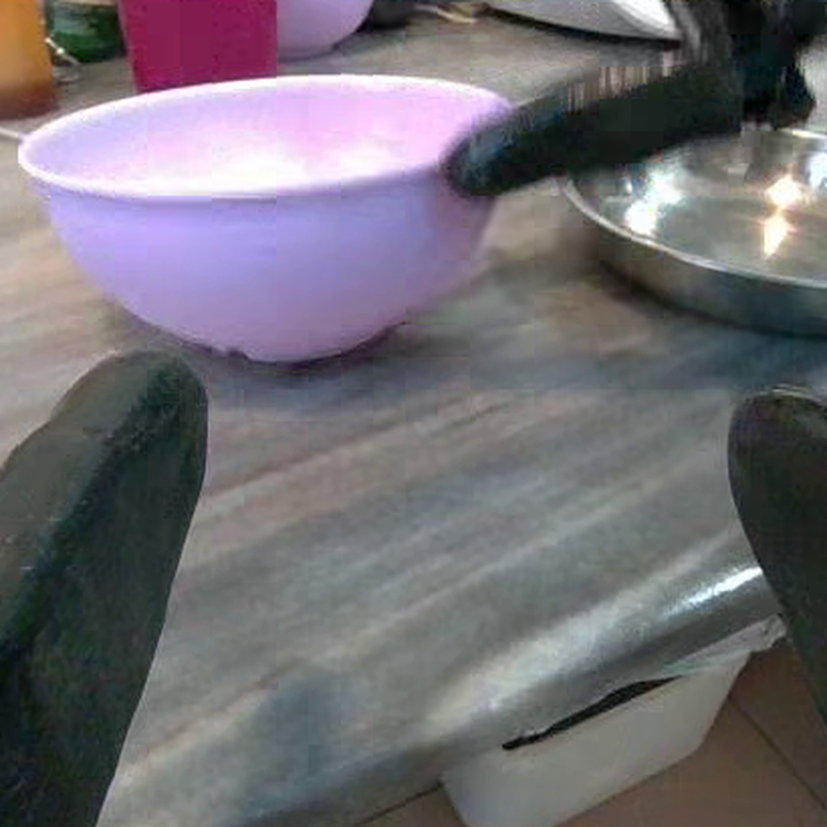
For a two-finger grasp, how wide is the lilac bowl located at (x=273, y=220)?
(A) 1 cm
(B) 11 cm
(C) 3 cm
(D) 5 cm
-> B
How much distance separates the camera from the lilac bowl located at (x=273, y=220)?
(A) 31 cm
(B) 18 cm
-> B
